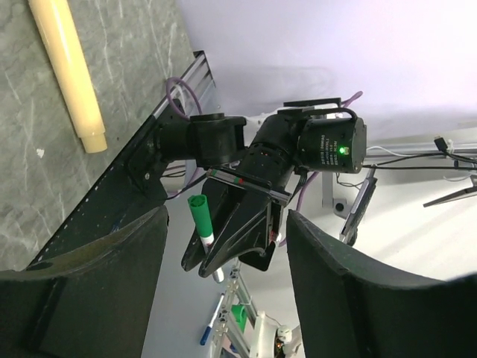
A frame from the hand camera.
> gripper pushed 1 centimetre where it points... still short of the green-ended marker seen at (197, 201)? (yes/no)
yes
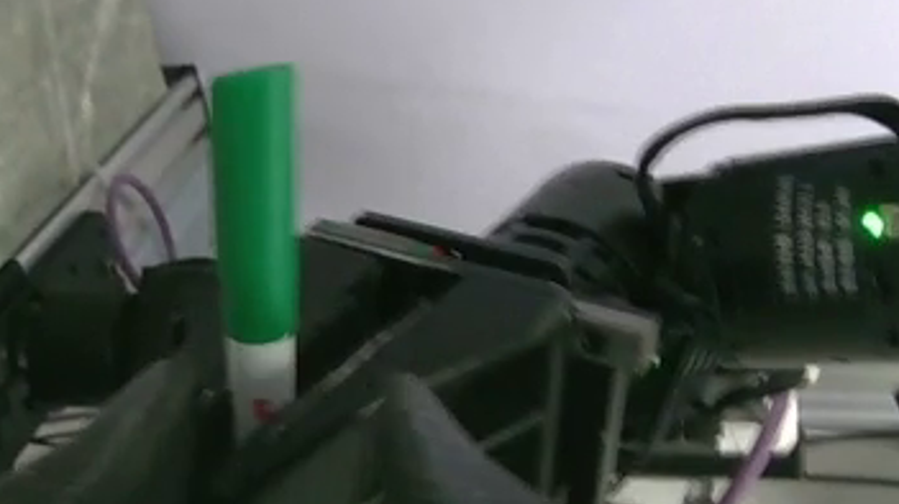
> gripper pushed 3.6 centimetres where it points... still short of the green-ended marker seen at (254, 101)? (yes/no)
no
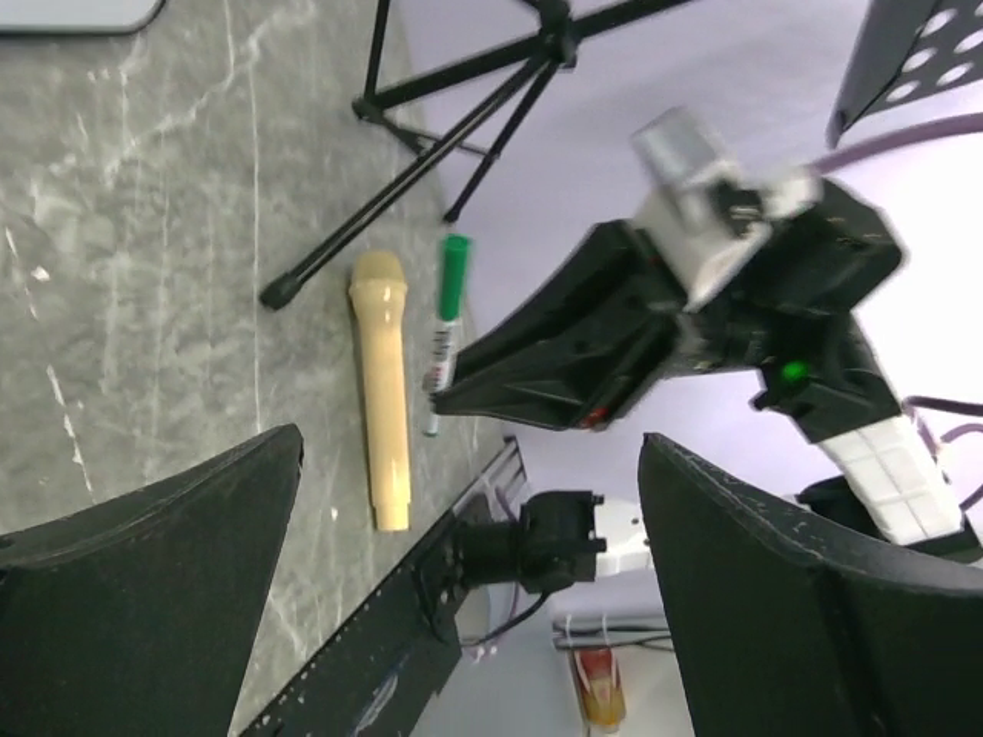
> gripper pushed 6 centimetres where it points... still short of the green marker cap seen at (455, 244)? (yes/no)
yes
